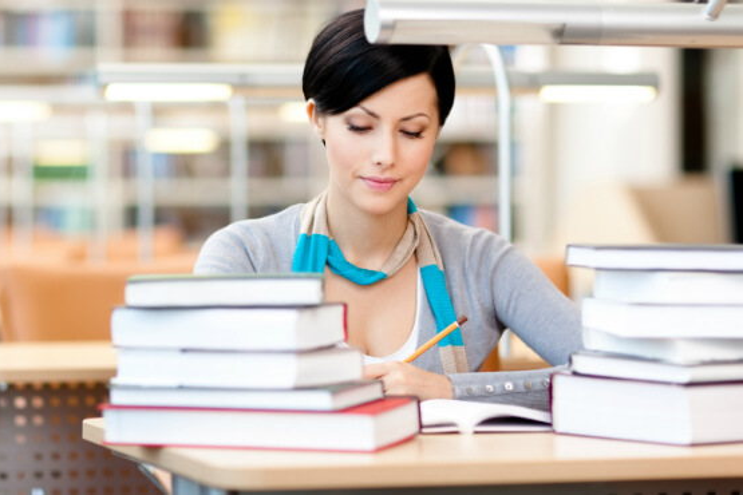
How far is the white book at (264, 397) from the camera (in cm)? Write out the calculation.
Edge pixels: (109, 402), (383, 396)
True size ~ 24.0 cm
Apparent size = sqrt((383 - 109)**2 + (402 - 396)**2) = 274 px
Focal length ~ 2210 px
Depth = focal length * true size / apparent size = 2210 * 24.0 / 274 = 193.6 cm
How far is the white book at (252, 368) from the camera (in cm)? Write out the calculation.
Edge pixels: (116, 370), (362, 368)
True size ~ 21.7 cm
Apparent size = sqrt((362 - 116)**2 + (370 - 368)**2) = 246 px
Depth = focal length * true size / apparent size = 2210 * 21.7 / 246 = 194.9 cm
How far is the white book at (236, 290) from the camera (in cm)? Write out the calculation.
Edge pixels: (124, 290), (323, 290)
True size ~ 17.5 cm
Apparent size = 323 - 124 = 199 px
Depth = focal length * true size / apparent size = 2210 * 17.5 / 199 = 194.3 cm
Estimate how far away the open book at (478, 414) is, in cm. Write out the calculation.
Edge pixels: (420, 415), (551, 418)
True size ~ 12.6 cm
Apparent size = sqrt((551 - 420)**2 + (418 - 415)**2) = 131 px
Depth = focal length * true size / apparent size = 2210 * 12.6 / 131 = 212.6 cm
